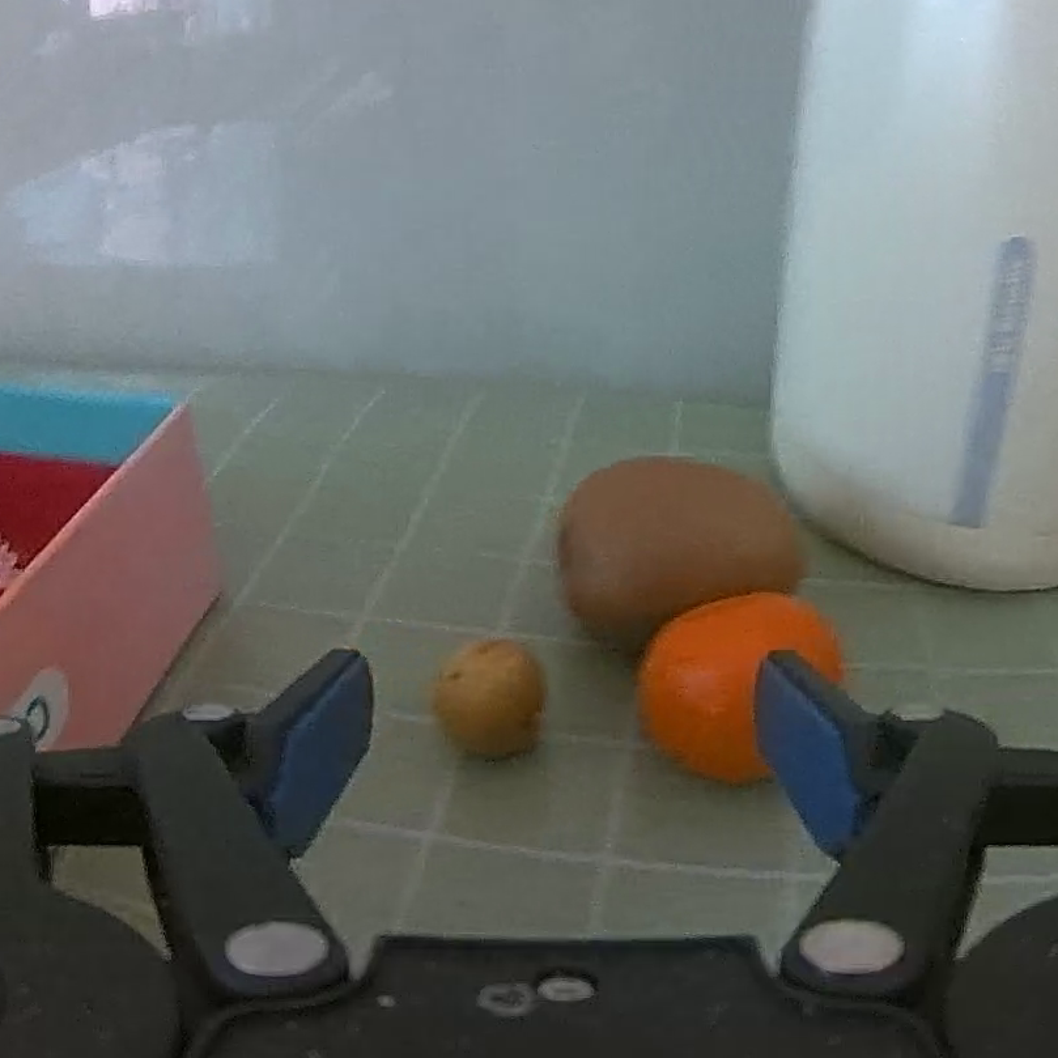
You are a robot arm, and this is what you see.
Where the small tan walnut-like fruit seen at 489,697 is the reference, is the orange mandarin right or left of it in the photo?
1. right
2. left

1

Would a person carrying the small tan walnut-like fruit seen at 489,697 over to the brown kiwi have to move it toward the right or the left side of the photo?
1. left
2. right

2

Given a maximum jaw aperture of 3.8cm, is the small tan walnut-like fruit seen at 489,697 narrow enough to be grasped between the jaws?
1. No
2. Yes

2

